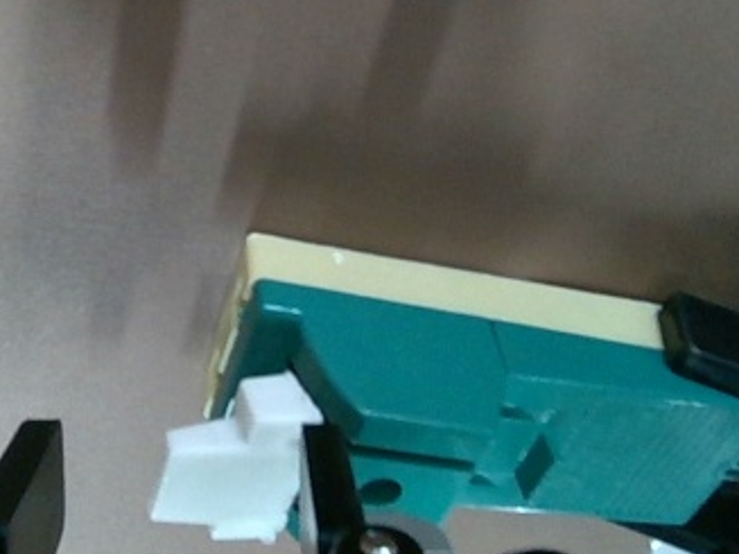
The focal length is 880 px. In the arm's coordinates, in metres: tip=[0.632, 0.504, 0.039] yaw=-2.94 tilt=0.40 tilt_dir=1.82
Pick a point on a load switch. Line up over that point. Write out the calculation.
Load switch: pixel (509, 401)
Where the gripper would land: (185, 473)
Error right in the image ≈ 0.066 m
Error up in the image ≈ 0.001 m
Image right, in the arm's axes = (cos(yaw), sin(yaw)) = (cos(-2.94), sin(-2.94)) = (-0.980, -0.200)
Image up, in the arm's axes = (-sin(yaw), cos(yaw)) = (0.200, -0.980)
Move = error right × image right + error up × image up = 0.066 × (-0.980, -0.200) + 0.001 × (0.200, -0.980) = (-0.064, -0.014) m
New position = tip + move = (0.632, 0.504) + (-0.064, -0.014) = (0.568, 0.490) m
Distance to move = √((-0.064)² + (-0.014)²) = 0.066 m
Lined up before the move (within 0.02 m)? 0.066 ≥ 0.02, so no
